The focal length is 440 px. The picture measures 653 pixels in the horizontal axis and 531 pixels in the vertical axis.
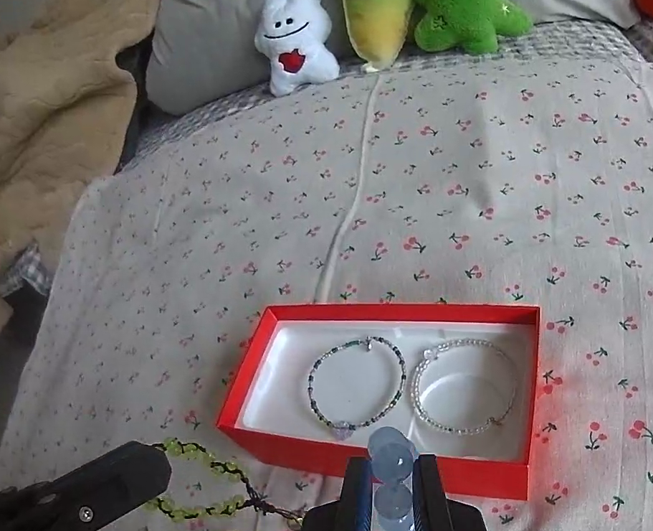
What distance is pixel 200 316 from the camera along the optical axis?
0.40 metres

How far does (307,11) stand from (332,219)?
40.3cm

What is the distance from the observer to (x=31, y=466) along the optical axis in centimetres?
38.8

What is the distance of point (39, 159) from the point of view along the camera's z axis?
852 millimetres

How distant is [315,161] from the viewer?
18.50 inches

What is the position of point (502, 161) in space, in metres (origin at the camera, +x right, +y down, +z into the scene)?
(0.150, -0.097, 0.362)

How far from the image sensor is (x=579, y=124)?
351mm

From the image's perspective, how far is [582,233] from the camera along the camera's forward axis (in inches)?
11.55

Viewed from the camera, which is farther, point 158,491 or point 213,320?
point 213,320

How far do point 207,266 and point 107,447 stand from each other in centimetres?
20.1

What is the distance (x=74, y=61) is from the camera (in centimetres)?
75.8

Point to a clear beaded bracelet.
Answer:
[467, 387]

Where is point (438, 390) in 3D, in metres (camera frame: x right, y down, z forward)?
(0.061, 0.068, 0.228)

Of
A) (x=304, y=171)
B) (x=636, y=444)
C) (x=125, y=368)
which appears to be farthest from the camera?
(x=304, y=171)

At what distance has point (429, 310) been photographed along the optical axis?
9.76 inches

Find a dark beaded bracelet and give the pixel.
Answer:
(358, 383)

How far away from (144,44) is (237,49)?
0.27 metres

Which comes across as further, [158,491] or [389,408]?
[389,408]

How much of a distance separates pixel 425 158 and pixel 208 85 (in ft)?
1.80
